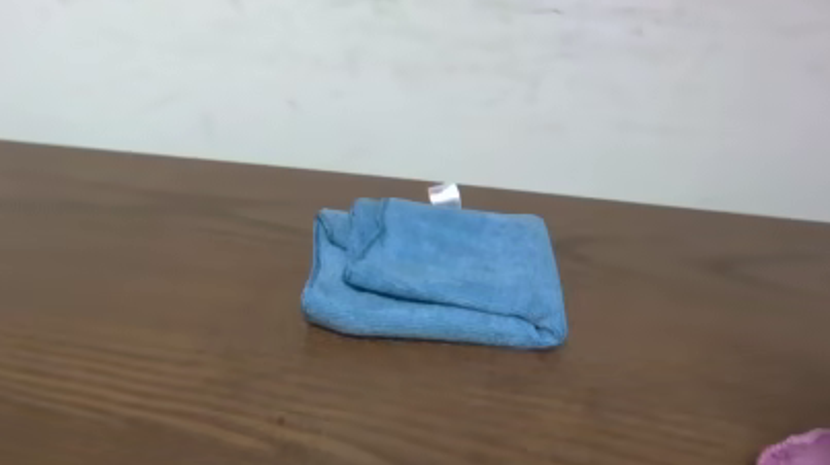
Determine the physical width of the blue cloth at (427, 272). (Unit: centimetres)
15.5 centimetres

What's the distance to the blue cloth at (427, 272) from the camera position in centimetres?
41.8 centimetres

